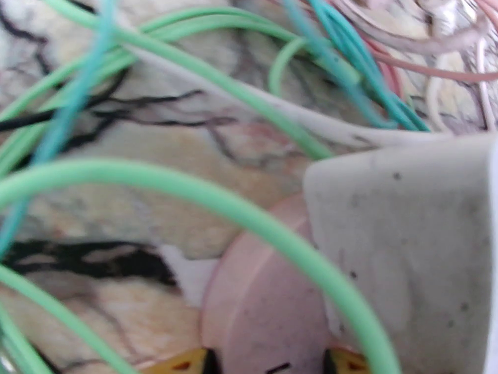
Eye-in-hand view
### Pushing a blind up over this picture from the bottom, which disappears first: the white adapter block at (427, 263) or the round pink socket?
The round pink socket.

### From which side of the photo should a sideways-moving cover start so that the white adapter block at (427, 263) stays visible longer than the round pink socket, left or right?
Left.

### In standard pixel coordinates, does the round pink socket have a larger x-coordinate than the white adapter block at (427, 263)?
No.

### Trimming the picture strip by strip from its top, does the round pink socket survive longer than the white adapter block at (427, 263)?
Yes.

